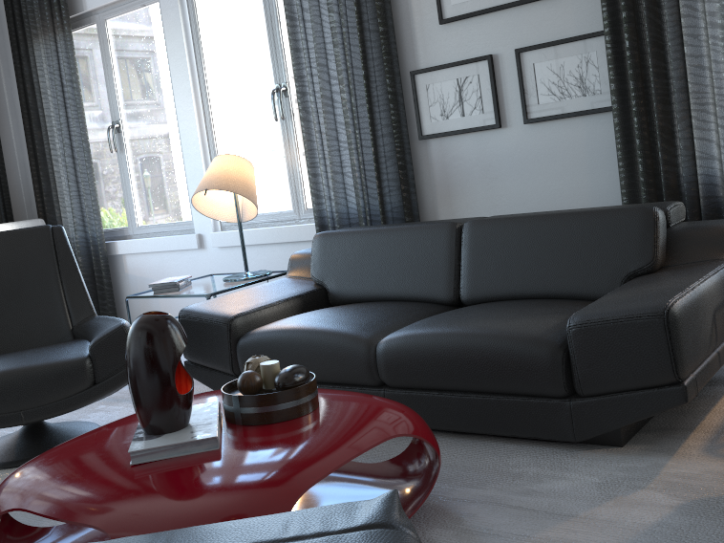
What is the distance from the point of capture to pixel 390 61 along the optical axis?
12.9 ft

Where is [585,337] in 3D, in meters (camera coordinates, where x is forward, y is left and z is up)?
(2.30, -0.60, -0.18)

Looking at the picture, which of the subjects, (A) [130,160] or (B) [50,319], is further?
(A) [130,160]

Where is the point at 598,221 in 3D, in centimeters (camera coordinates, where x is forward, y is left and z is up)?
(286, -80, 17)

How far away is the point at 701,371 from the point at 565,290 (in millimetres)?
674

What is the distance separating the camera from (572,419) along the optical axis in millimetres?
2383

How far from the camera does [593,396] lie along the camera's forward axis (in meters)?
2.35

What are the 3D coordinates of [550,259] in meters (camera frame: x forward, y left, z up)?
(2.95, -0.65, 0.04)

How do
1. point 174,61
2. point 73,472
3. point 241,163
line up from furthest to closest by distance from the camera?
1. point 174,61
2. point 241,163
3. point 73,472

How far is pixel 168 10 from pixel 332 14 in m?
1.29

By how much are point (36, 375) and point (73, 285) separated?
2.13ft

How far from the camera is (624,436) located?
7.91 feet

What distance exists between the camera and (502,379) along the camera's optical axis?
2468mm

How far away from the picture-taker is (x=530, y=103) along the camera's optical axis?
363cm

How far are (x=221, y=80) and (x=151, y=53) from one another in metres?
0.61

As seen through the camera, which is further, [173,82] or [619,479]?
[173,82]

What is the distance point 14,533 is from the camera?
2159 mm

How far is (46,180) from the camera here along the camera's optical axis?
222 inches

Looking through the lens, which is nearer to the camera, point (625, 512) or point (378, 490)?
point (625, 512)

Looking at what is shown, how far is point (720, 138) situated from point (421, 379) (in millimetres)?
1481

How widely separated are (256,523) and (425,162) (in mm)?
2862

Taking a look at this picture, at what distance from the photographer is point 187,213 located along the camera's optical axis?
16.8ft

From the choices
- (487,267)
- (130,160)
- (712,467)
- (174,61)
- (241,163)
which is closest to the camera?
(712,467)
